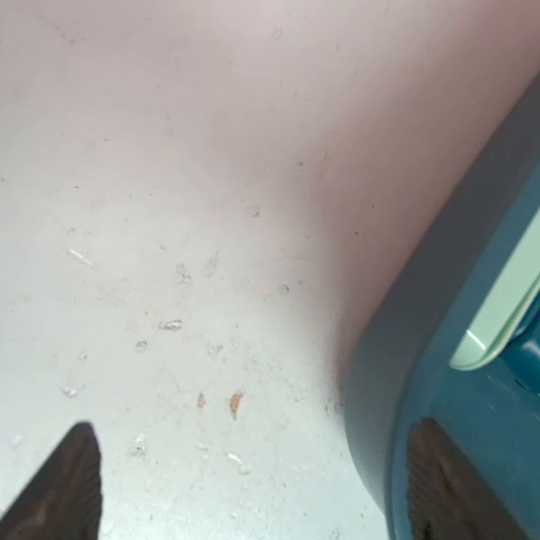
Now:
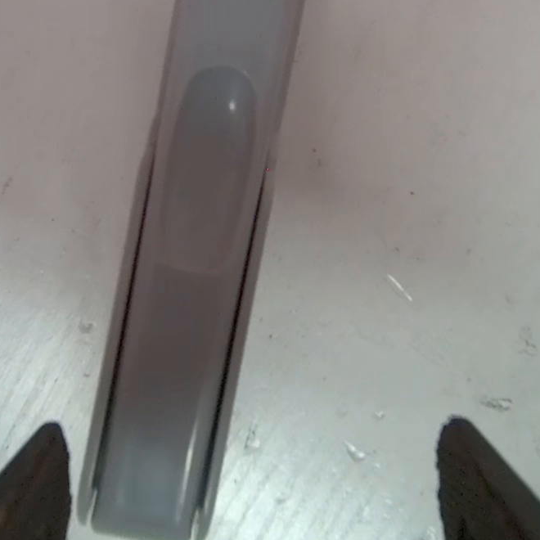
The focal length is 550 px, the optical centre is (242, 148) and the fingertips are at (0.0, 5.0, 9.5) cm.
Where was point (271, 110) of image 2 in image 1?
out of view
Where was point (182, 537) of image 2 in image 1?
out of view
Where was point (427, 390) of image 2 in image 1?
[116, 329]
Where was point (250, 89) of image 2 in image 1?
out of view
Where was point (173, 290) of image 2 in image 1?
out of view
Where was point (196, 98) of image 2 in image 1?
out of view
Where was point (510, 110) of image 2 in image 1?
[136, 116]
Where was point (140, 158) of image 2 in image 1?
out of view
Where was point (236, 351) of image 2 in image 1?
out of view
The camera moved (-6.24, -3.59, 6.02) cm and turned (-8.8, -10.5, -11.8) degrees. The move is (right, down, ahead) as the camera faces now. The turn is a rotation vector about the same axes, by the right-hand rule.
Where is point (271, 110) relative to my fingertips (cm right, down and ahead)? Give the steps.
Same point in image 1: out of view, so can't triangulate
Depth ≈ 10.2 cm
Right of the camera = (x - centre x) * depth / focal length = (271 - 242) * 10.2 / 550 = 0.5 cm
Down from the camera = (y - centre y) * depth / focal length = (110 - 148) * 10.2 / 550 = -0.7 cm
Offset = (right, down, depth) - fingertips = (0.5, -0.7, 10.2) - (0.0, 5.0, 9.5) = (0.5, -5.7, 0.7) cm
Would closing now pinch that exact spot? no
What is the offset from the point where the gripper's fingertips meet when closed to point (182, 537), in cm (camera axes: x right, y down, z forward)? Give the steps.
Same point in image 1: out of view, so can't triangulate
Depth ≈ 10.6 cm
Right of the camera ≈ -1.2 cm
Down from the camera ≈ 7.0 cm
Offset = (right, down, depth) - fingertips = (-1.2, 7.0, 10.6) - (0.0, 5.0, 9.5) = (-1.2, 2.0, 1.1) cm
Would closing now pinch that exact spot? no
